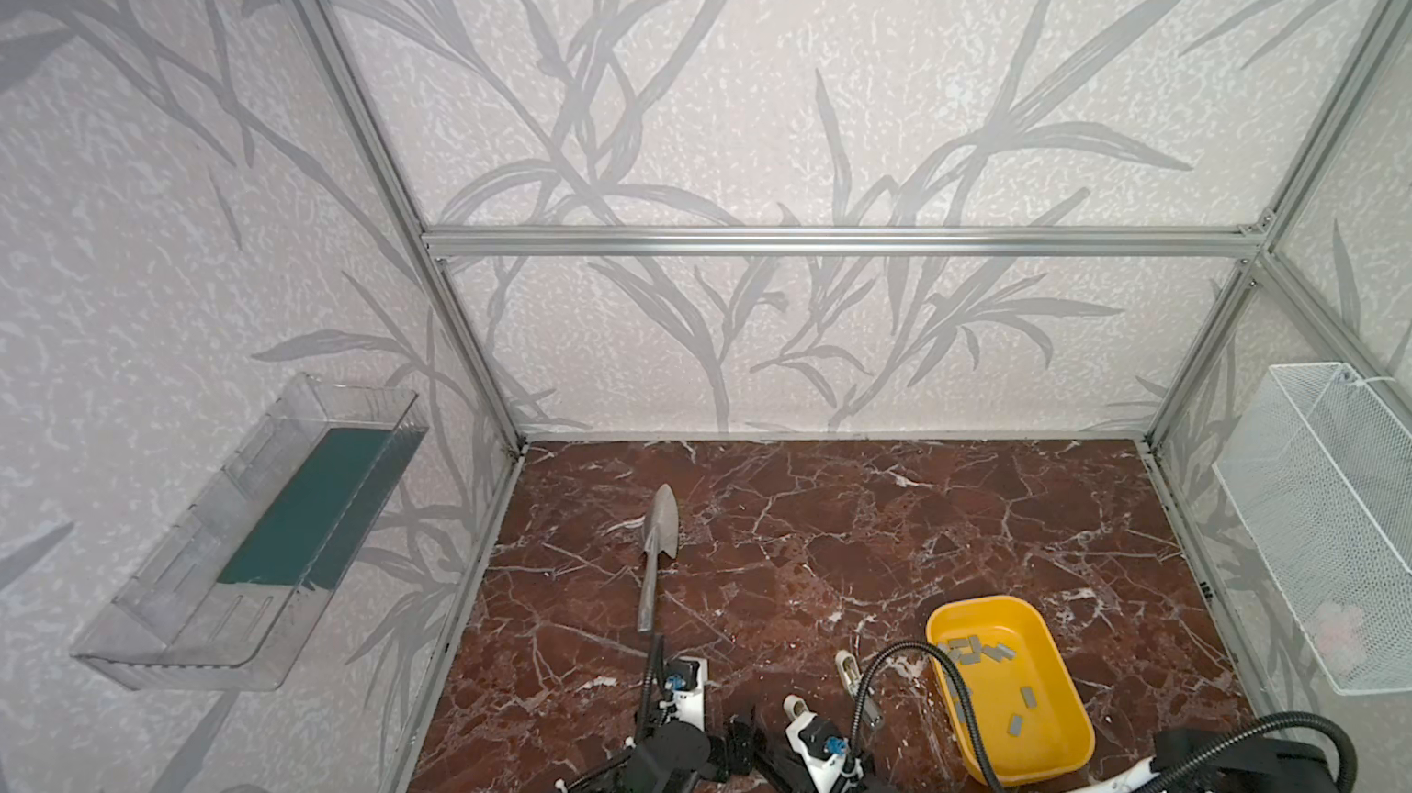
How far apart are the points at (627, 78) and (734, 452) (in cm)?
59.3
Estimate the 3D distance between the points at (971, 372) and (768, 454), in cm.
38.6
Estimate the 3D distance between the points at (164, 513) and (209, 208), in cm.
29.4
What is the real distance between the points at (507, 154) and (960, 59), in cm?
58.6
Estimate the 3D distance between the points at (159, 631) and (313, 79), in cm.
62.3
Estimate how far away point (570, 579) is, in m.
1.052
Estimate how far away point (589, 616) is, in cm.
100.9
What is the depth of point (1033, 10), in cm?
77.5
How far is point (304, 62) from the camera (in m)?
0.761
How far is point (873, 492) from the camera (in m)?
1.169
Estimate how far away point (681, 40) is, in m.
0.793
